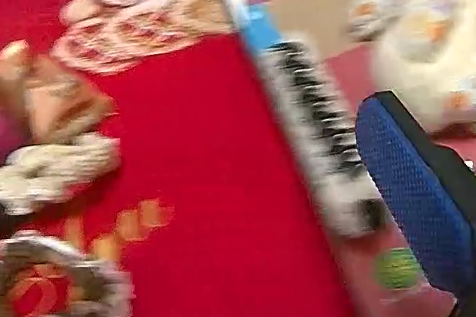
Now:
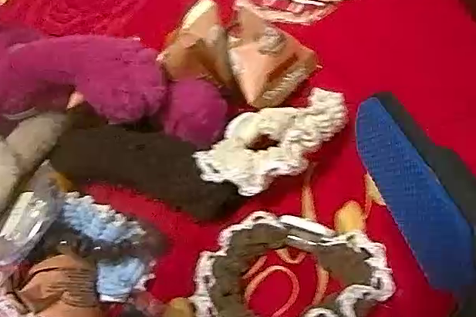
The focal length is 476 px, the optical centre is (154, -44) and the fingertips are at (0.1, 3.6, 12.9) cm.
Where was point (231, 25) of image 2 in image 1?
[32, 68]
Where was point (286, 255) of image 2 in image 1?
[43, 270]
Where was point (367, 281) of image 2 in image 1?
[101, 301]
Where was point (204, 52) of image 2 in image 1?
[0, 89]
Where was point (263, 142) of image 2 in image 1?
[38, 172]
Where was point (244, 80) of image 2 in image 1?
[34, 117]
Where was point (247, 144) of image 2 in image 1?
[26, 172]
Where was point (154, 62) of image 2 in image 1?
out of view
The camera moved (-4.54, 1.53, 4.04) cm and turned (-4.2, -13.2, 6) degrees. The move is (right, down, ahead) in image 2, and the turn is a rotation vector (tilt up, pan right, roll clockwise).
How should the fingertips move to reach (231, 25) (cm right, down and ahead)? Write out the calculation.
In image 1: (32, 68)
Lens distortion: too large to triangulate
Estimated depth ≈ 25.6 cm
Right of the camera = (x − centre x) × depth / focal length = (231 − 154) × 25.6 / 476 = 4.1 cm
Down from the camera = (y − centre y) × depth / focal length = (25 − (-44)) × 25.6 / 476 = 3.7 cm
From the fingertips = (right, down, depth) − fingertips = (4.1, 3.7, 25.6) − (0.1, 3.6, 12.9) = (4.0, 0.1, 12.7) cm
Between the fingers? no
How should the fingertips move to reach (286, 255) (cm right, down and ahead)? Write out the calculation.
In image 1: (43, 270)
Lens distortion: too large to triangulate
Estimated depth ≈ 16.0 cm
Right of the camera ≈ 5.3 cm
Down from the camera ≈ 12.2 cm
From the fingertips = (right, down, depth) − fingertips = (5.3, 12.2, 16.0) − (0.1, 3.6, 12.9) = (5.2, 8.6, 3.1) cm
Between the fingers? no
